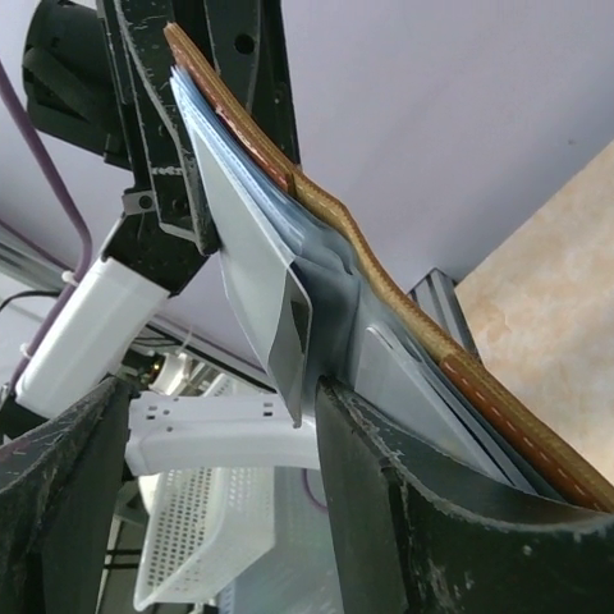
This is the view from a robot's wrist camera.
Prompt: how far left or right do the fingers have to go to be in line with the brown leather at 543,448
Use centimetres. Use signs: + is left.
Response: -5.6

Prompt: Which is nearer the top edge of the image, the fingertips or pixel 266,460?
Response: the fingertips

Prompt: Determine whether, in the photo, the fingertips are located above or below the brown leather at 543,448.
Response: above

